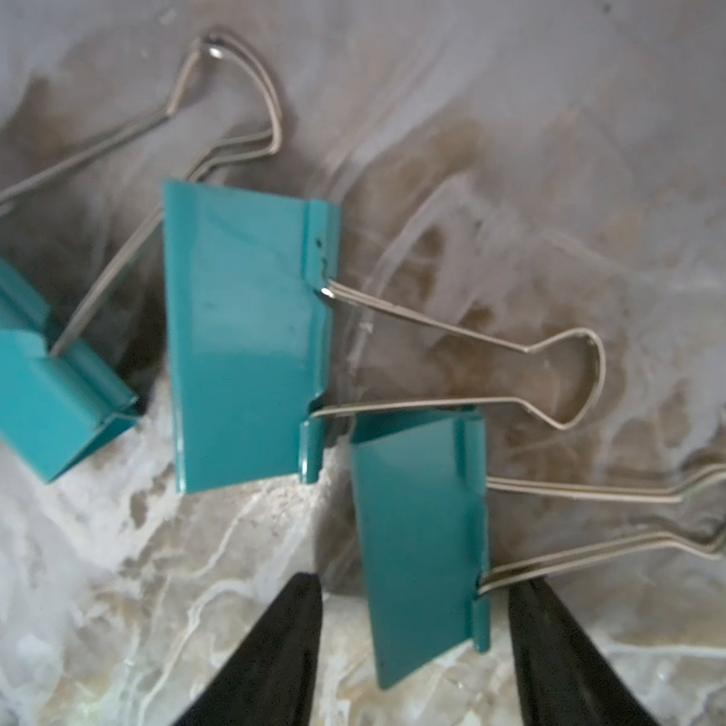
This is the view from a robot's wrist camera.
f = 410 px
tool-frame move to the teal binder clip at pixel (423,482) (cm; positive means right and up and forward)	[+0.1, +3.5, -0.4]
